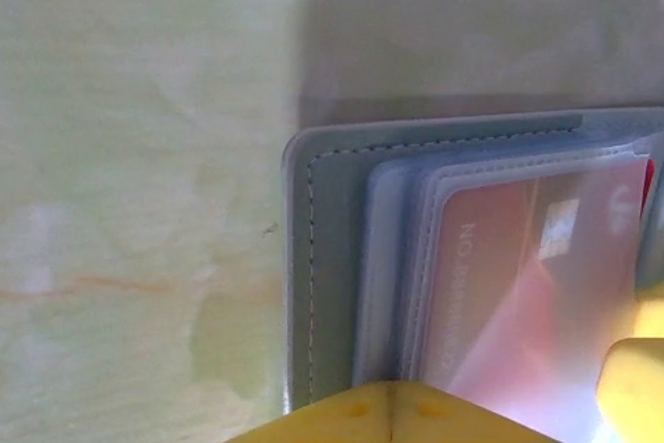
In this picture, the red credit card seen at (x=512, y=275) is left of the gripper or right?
Confirmed: right.
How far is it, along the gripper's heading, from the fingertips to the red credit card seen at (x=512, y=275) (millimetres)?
Close to 8mm.
